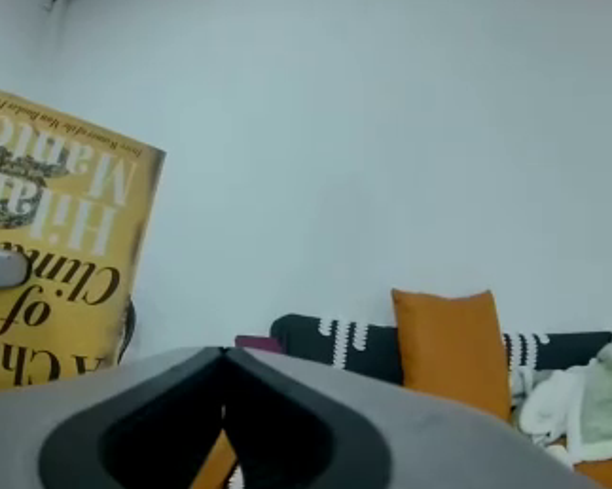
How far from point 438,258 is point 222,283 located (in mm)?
834

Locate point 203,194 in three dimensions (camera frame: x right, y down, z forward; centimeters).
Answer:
(-42.9, -21.0, 114.3)

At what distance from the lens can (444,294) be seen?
104.9cm

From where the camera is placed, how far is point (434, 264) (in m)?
1.048

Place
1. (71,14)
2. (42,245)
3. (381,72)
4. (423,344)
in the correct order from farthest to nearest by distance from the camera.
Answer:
(71,14), (381,72), (423,344), (42,245)

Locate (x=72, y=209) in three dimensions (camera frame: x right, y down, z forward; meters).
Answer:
(-0.206, -0.026, 0.199)

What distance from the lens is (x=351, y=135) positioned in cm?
104.7

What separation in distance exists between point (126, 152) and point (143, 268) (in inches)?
45.65

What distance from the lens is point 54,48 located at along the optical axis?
3.841 feet

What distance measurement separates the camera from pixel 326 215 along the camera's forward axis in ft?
3.561

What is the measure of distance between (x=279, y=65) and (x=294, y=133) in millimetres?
312

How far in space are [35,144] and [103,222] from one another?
0.319 feet

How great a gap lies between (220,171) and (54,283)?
100.5 cm

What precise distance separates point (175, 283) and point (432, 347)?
1.025m

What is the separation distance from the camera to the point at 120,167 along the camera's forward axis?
0.235 m

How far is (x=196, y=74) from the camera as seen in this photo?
109.4cm

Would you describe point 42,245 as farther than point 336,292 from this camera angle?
No

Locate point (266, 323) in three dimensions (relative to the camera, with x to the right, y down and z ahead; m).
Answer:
(-0.151, 0.319, 1.148)

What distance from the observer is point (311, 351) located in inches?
41.08

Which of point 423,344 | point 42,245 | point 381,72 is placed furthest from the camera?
point 381,72

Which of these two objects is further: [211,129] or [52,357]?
[211,129]

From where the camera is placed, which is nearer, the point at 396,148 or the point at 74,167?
the point at 74,167

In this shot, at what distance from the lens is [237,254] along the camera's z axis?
1.144m
